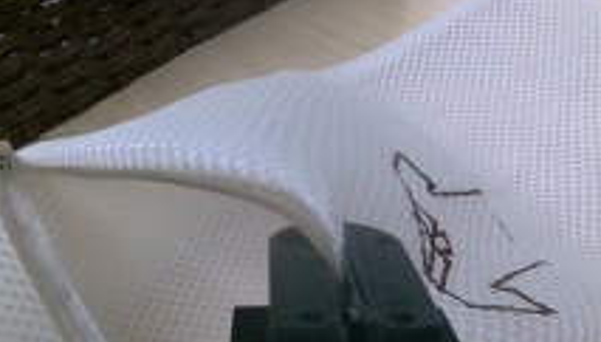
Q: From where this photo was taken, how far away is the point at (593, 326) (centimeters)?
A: About 19.9 cm.
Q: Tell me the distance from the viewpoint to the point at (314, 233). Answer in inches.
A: About 4.4 in.
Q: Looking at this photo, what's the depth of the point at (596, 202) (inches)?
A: About 9.6 in.
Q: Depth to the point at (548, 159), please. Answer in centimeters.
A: About 26.0 cm.
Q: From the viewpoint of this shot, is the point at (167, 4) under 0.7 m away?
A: Yes.
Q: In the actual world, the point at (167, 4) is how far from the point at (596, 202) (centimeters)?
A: About 22.3 cm.
